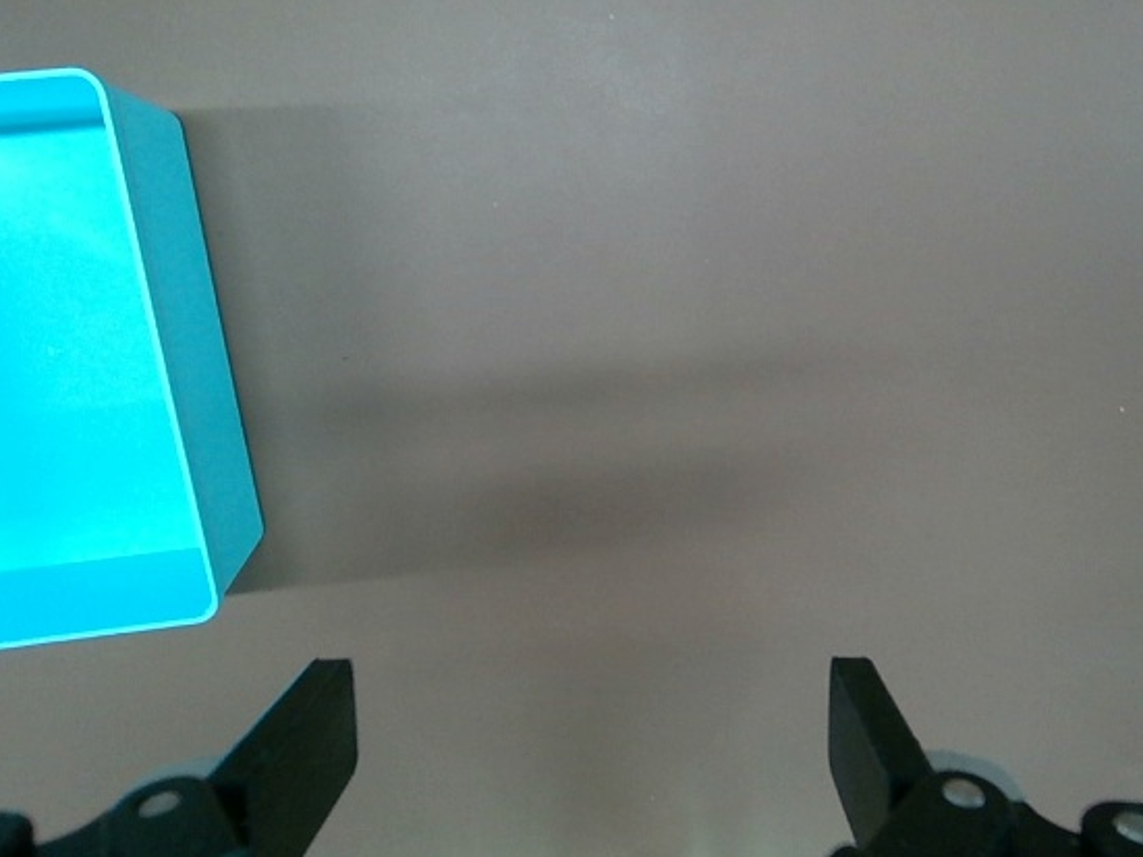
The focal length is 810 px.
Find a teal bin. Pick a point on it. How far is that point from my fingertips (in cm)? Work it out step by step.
Where the fingertips would meet: at (594, 672), depth ≈ 16.4 cm
Teal bin: at (115, 492), depth ≈ 56.6 cm
Ahead = object depth - fingertip depth = 56.6 - 16.4 = 40.2 cm
Right of the fingertips ≈ -36.6 cm
Down from the fingertips ≈ 2.6 cm
Distance = √(ahead² + right² + down²) = √(40.2² + (-36.6)² + 2.6²) = 54.4 cm
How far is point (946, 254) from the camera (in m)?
0.577
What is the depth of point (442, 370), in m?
0.565
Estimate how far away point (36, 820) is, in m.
0.614
